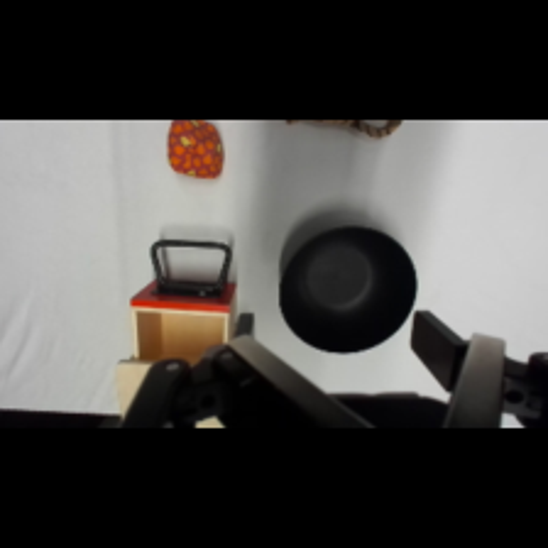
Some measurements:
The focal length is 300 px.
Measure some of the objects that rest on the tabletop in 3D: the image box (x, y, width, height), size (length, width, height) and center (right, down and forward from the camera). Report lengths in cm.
- black bowl: [279, 228, 139, 124], [17.2, 15.4, 6.3], [9.7, 2.1, 40.6] cm

